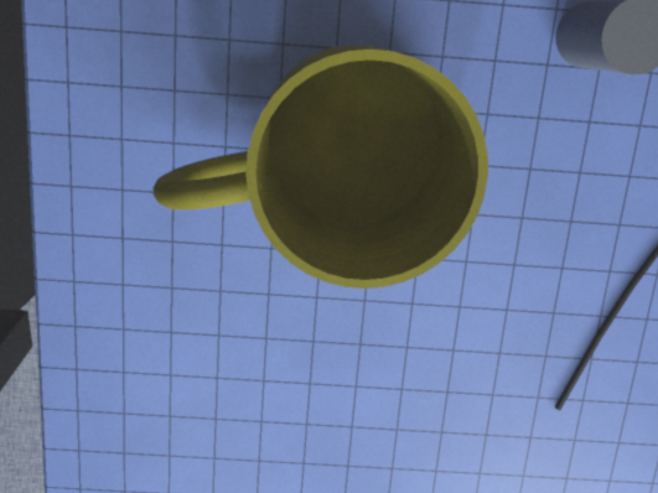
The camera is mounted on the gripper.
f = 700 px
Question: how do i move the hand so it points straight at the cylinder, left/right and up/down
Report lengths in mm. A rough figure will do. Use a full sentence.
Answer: Before approaching the cylinder, the arm must first move 96 mm right and 36 mm up.

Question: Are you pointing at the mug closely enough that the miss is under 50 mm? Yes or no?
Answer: Yes

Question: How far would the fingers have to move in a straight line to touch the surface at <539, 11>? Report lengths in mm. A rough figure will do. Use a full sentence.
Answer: The gap between the jaw tips and the surface at <539, 11> is about 207 mm.

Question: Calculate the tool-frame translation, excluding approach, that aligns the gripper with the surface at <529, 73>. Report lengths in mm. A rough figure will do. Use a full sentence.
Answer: Aligning the claw with the surface at <529, 73> in the gripper frame takes 83 mm right and 17 mm up.

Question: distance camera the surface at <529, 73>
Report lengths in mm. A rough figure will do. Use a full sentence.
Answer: The depth at the surface at <529, 73> is 281 mm.

